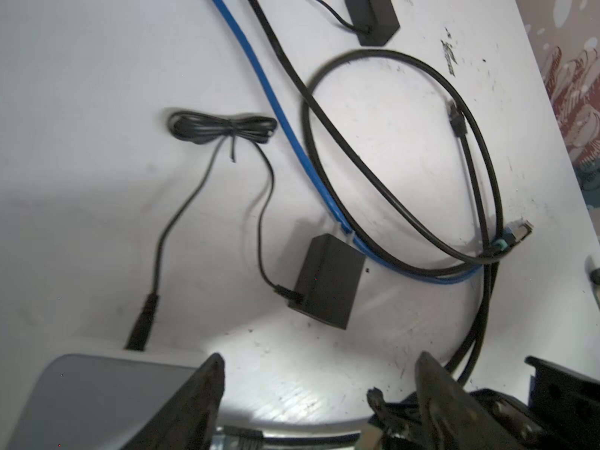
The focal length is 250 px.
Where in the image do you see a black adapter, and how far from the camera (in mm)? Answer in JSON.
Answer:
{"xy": [326, 280], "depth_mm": 158}

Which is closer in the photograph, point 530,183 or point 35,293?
point 35,293

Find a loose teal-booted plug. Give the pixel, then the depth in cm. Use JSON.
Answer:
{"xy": [521, 230], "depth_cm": 27.9}

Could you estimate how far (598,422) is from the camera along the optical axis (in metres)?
0.095

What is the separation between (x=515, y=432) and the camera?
112 millimetres

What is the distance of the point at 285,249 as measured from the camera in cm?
17.8

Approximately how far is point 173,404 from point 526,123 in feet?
1.734

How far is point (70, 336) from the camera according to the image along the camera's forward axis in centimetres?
12.8

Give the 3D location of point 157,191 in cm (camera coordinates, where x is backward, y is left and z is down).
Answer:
(-15.3, 8.2, -1.9)

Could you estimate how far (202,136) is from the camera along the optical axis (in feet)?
0.531

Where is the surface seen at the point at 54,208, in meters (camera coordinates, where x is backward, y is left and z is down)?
(-0.134, 0.120, -0.008)

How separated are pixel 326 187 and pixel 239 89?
91mm

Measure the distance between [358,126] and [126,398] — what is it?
0.743ft

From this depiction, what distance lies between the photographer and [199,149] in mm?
166

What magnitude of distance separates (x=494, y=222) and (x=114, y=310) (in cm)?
36.1

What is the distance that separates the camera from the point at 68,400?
10.7cm

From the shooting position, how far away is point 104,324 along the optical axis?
0.134m

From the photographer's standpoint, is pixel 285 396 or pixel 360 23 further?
pixel 360 23

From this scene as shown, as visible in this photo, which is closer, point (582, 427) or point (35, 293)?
point (582, 427)
